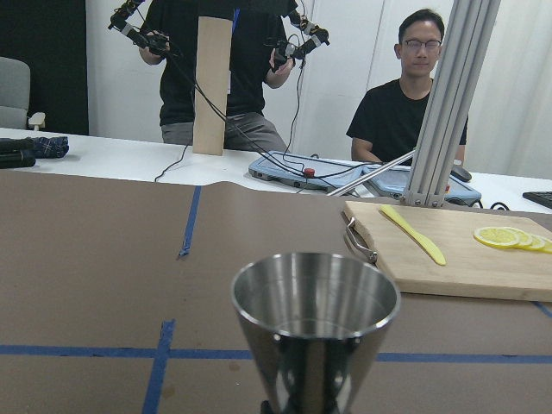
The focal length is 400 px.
Give the pixel coordinates of the jigger.

column 316, row 321

